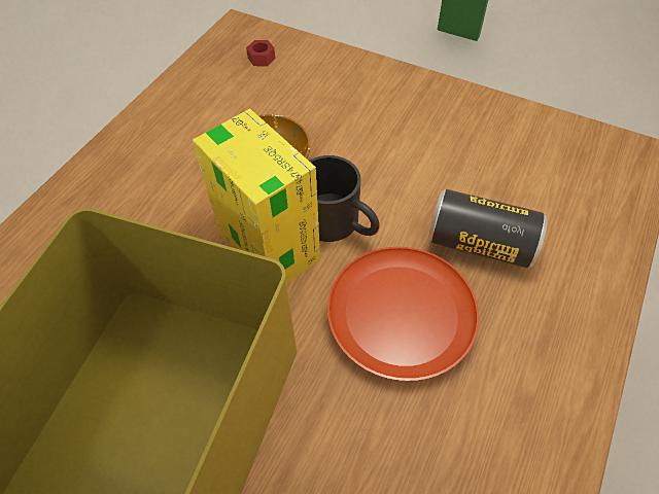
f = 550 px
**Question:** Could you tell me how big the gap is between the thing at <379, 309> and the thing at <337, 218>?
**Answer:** 17 millimetres

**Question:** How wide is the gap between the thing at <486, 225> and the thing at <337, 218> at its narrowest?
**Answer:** 58 millimetres

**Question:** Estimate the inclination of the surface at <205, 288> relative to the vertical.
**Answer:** 0°

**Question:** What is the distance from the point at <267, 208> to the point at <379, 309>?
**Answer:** 185 millimetres

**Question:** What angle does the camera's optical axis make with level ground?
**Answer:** 55°

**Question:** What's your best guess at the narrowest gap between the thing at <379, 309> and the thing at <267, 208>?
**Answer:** 35 millimetres

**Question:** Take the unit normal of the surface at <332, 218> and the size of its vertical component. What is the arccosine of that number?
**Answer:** 90°

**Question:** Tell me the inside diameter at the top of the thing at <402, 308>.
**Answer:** 161 millimetres

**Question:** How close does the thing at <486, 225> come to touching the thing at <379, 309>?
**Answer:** 13 millimetres

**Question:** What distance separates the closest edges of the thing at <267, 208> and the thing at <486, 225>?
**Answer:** 128 millimetres

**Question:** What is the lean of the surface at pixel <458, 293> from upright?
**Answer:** 67°

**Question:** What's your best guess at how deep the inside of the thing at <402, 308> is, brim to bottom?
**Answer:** 12 millimetres

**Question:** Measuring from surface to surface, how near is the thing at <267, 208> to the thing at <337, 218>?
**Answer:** 12 millimetres

